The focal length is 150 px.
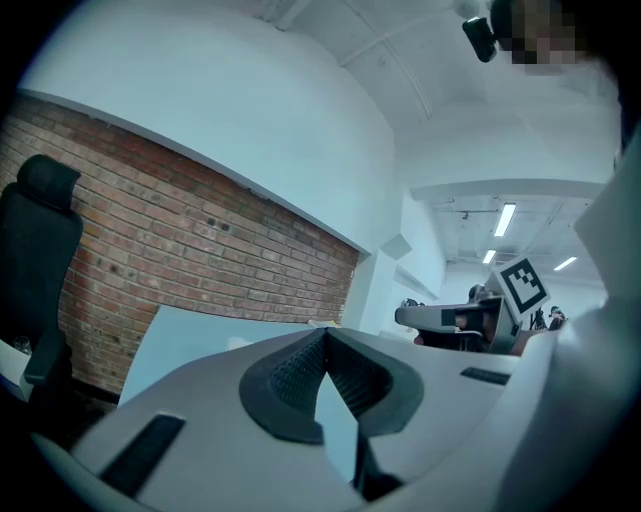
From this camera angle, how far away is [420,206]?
2.194m

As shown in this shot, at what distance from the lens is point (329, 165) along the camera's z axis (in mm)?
885

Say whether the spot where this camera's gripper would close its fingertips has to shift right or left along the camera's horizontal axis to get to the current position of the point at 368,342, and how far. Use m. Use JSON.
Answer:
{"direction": "right", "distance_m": 0.020}

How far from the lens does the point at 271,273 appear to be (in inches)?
33.25

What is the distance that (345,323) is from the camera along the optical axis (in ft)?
4.009

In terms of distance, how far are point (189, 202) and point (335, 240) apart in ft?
3.094

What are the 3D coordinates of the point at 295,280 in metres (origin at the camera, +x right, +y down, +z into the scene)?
(-0.171, 0.165, 0.954)

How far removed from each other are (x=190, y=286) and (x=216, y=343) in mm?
310

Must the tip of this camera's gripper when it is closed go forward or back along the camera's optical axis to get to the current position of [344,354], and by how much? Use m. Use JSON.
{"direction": "back", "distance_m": 0.025}

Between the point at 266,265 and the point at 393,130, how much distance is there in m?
2.211

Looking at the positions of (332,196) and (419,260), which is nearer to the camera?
(332,196)

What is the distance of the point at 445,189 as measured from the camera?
44.04 inches

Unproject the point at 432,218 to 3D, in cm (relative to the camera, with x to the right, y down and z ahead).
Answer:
(238.1, -79.5, 283.2)

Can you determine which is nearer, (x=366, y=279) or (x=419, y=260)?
(x=366, y=279)

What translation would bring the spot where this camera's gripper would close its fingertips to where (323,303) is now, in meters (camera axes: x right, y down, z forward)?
(-0.005, 0.318, 1.011)

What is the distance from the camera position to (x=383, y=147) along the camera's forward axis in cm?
133.7

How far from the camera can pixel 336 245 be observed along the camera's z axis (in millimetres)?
1166

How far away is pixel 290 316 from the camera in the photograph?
3.097 feet

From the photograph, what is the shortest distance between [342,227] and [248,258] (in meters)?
0.607

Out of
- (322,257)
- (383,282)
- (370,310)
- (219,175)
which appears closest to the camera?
(219,175)

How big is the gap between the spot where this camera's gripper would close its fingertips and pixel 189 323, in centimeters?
70.9

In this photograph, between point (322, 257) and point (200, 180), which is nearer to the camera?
point (200, 180)

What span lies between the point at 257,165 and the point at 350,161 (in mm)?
704

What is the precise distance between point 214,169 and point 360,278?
1246 millimetres

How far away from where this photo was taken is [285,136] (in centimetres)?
67.8

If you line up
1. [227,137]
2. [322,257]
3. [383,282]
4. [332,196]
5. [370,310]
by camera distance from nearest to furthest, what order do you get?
[227,137] → [332,196] → [322,257] → [370,310] → [383,282]

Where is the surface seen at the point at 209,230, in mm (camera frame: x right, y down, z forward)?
(-534, -116, 616)
